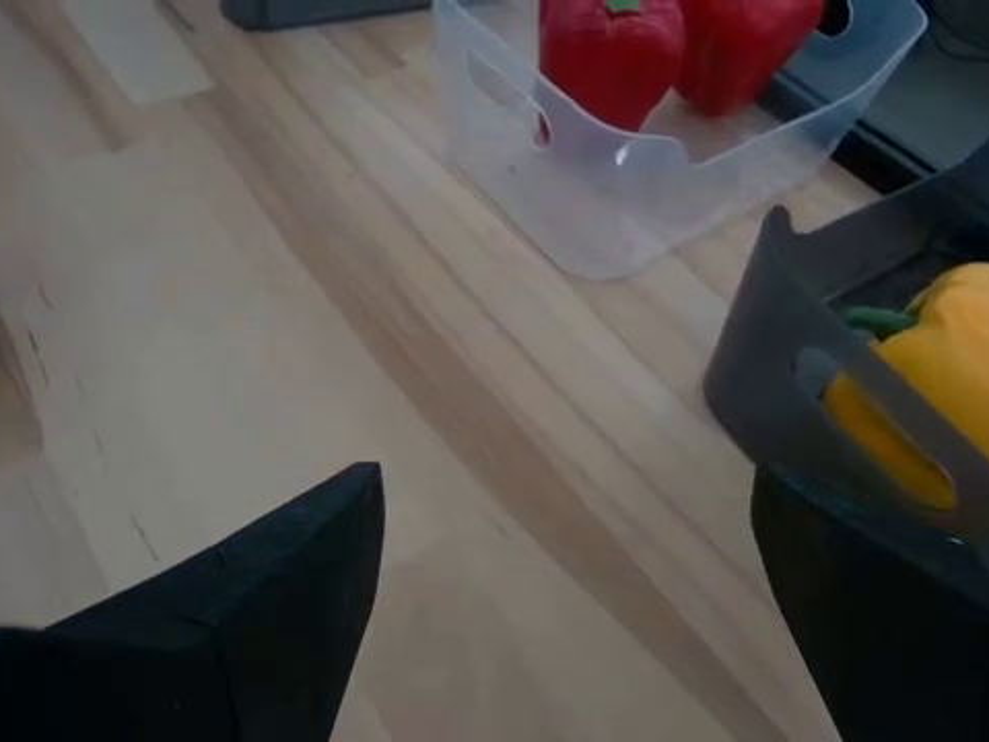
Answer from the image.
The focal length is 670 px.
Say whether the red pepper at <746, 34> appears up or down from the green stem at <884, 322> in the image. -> Up.
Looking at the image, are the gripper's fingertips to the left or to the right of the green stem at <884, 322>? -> Left.
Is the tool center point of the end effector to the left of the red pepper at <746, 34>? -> Yes.
